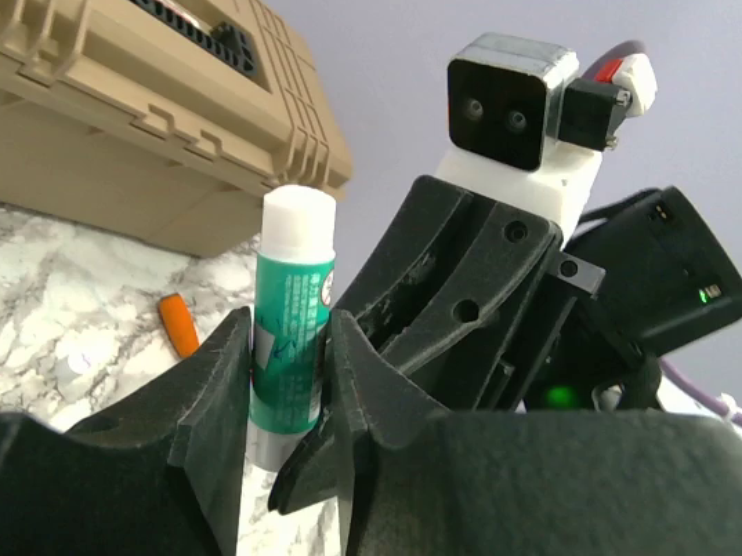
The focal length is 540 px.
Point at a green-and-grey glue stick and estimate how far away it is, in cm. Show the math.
Location: (295, 260)
Endpoints: (281, 466), (301, 186)
Span in pixels = sqrt((301 - 281)^2 + (466 - 186)^2) = 281 px
True span ≈ 7.5 cm
Depth = focal length * true span / span in pixels = 540 * 7.5 / 281 = 14.4 cm
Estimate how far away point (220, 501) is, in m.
0.10
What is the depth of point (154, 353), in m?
0.52
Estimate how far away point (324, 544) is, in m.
0.59
